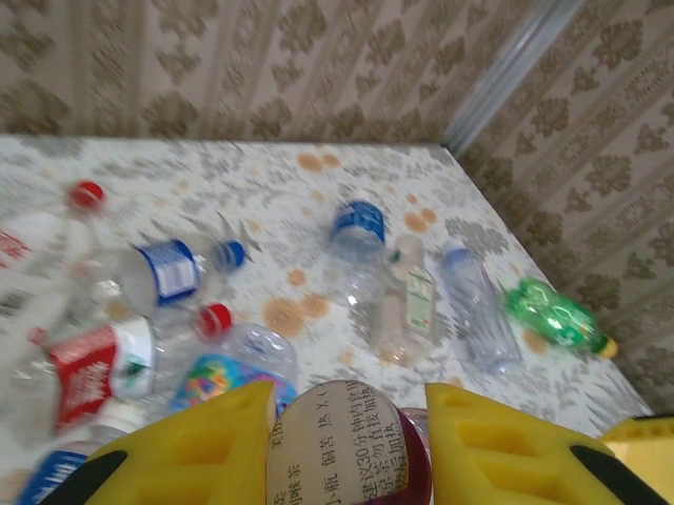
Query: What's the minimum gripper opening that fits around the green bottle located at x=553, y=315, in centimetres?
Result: 6.0cm
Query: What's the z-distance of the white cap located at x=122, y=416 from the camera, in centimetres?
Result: 27.6cm
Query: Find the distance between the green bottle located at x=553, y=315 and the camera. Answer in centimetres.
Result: 55.2cm
